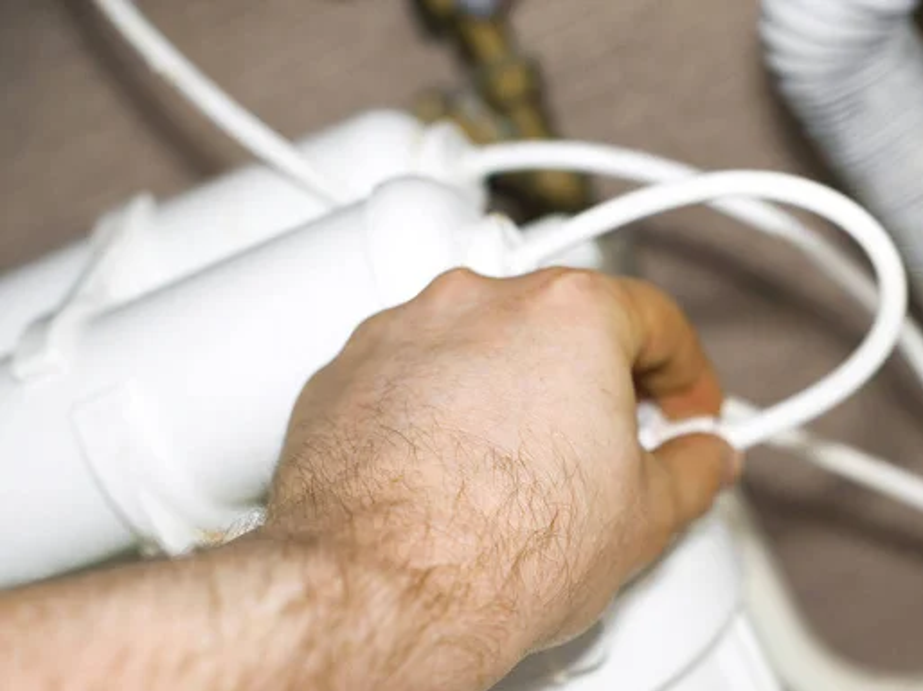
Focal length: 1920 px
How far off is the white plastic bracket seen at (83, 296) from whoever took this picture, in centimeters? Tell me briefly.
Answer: Along the camera's viewing axis, the white plastic bracket seen at (83, 296) is 47.4 centimeters out.
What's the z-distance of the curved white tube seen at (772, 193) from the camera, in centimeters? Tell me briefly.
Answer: The depth of the curved white tube seen at (772, 193) is 43.5 centimeters.
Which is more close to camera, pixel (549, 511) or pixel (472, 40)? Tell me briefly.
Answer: Looking at pixel (549, 511) and pixel (472, 40), what sits nearer the lens is pixel (549, 511).
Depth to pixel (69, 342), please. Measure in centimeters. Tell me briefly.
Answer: The estimated depth of pixel (69, 342) from the camera is 45.4 centimeters.
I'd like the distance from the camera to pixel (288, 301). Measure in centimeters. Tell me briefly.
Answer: Pixel (288, 301) appears at a camera distance of 43.7 centimeters.
